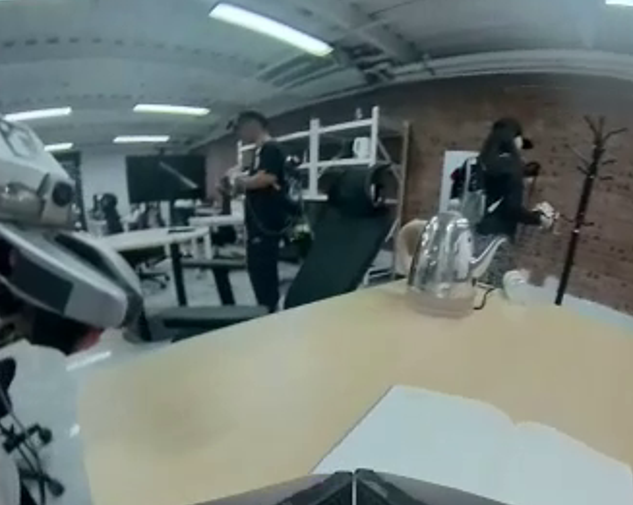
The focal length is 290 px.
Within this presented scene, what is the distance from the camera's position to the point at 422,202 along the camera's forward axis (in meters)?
3.567

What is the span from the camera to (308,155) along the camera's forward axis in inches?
162.81

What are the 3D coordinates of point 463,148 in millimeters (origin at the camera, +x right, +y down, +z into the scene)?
(1644, -1278, 3174)

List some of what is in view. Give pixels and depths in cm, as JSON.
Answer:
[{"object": "notebook", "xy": [504, 449], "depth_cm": 20.4}]

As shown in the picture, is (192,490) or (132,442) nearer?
(192,490)

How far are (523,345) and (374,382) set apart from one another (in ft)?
1.051

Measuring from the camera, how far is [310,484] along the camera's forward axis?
3.10 inches

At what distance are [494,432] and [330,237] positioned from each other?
0.848 m

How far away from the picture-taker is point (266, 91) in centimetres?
459.6

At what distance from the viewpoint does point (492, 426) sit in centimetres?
23.9

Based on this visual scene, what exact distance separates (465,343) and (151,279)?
331.3cm

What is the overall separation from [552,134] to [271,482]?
3.594 m

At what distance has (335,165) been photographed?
3.843 meters

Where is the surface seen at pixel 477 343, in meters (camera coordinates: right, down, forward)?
(0.283, 0.150, 0.446)

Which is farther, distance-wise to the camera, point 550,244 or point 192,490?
point 550,244

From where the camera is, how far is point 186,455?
220mm

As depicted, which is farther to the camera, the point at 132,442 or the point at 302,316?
the point at 302,316

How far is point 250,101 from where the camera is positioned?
494.7 centimetres
